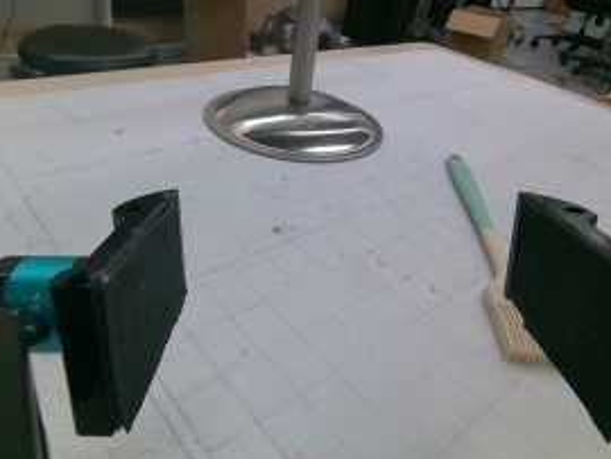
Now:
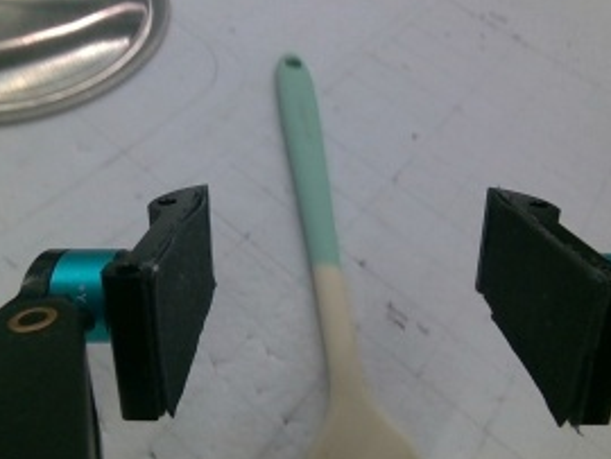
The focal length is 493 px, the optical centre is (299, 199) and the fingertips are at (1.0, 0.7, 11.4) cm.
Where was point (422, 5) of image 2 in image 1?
[531, 147]
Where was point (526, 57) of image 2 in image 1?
[604, 176]
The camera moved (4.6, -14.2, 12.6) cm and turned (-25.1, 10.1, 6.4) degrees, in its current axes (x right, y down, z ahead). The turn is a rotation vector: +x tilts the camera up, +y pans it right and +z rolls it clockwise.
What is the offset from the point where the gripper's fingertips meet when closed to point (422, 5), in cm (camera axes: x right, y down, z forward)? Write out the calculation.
In image 1: (531, 147)
Lens distortion: small
Without the rotation = (531, 147) rotated by (25.1, -10.1, -6.4) degrees = (439, -111)
Shift in y = -111 − 5 = -116 px
Pixels from centre = -111 − 199 = -310 px
Depth = (focal length × move down − pixels from centre × move ahead) ÷ shift = (493 × (-14.2) − (-310) × 12.6) ÷ (-116) = (-7000.6 − (-3906)) ÷ (-116) = -3094.6 ÷ (-116) = 26.7 cm
Right of the camera = (x − centre x) × depth ÷ focal length = (422 − 299) × 26.7 ÷ 493 = 6.7 cm
Down from the camera = (y − centre y) × depth ÷ focal length = (5 − 199) × 26.7 ÷ 493 = -10.5 cm
From the fingertips = (right, down, depth) − fingertips = (6.7, -10.5, 26.7) − (1.0, 0.7, 11.4) = (5.7, -11.2, 15.3) cm
Between the fingers? no
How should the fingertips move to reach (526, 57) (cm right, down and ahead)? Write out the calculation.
In image 1: (604, 176)
Lens distortion: small
Without the rotation = (604, 176) rotated by (25.1, -10.1, -6.4) degrees = (509, -80)
Shift in y = -80 − 57 = -137 px
Pixels from centre = -80 − 199 = -279 px
Depth = (focal length × move down − pixels from centre × move ahead) ÷ shift = (493 × (-14.2) − (-279) × 12.6) ÷ (-137) = (-7000.6 − (-3515.4)) ÷ (-137) = -3485.2 ÷ (-137) = 25.4 cm
Right of the camera = (x − centre x) × depth ÷ focal length = (526 − 299) × 25.4 ÷ 493 = 11.7 cm
Down from the camera = (y − centre y) × depth ÷ focal length = (57 − 199) × 25.4 ÷ 493 = -7.3 cm
From the fingertips = (right, down, depth) − fingertips = (11.7, -7.3, 25.4) − (1.0, 0.7, 11.4) = (10.7, -8.0, 14.0) cm
Between the fingers? no
